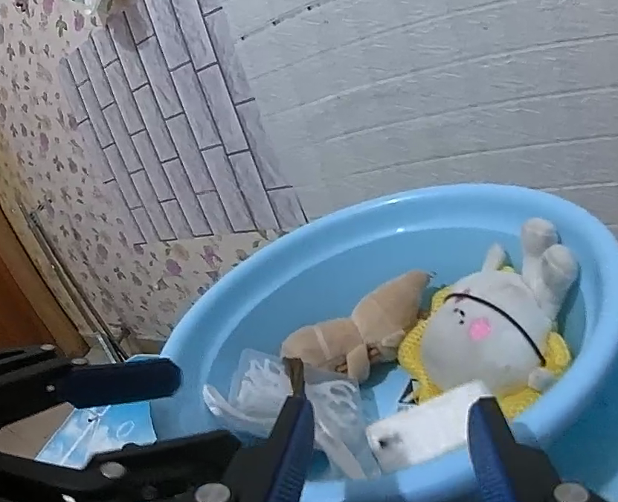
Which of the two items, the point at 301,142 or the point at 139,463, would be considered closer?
the point at 139,463

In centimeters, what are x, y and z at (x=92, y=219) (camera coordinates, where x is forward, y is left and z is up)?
(138.1, 71.6, 11.2)

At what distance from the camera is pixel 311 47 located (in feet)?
2.376

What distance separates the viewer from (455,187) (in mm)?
307

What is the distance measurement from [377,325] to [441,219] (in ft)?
0.289

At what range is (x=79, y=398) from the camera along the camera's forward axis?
0.576ft

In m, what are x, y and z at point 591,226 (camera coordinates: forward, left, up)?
(0.199, -0.141, 0.015)

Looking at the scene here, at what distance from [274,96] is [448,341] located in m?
0.685

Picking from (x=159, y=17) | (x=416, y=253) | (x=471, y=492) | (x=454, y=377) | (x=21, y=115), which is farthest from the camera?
(x=21, y=115)

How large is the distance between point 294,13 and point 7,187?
157.7 cm

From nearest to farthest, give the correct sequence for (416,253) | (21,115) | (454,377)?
(454,377), (416,253), (21,115)

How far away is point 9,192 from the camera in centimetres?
164.9

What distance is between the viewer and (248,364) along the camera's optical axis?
0.271m

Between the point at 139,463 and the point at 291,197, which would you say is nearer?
the point at 139,463

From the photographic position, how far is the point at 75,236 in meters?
1.503

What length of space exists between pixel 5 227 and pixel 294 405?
222.9 centimetres

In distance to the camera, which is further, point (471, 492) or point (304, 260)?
point (304, 260)

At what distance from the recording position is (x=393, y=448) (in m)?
0.145

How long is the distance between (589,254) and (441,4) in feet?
1.764

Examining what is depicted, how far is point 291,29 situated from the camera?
723 millimetres

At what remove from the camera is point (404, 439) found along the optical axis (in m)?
0.146

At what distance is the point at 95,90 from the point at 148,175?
0.905 feet

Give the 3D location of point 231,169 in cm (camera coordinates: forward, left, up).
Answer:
(96.6, 16.9, 17.4)
